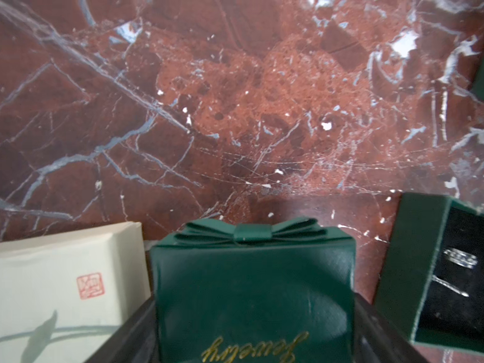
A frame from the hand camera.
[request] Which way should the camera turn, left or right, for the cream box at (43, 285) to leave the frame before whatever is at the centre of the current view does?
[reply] right
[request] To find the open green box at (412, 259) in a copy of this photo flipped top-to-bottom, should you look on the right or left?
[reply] right
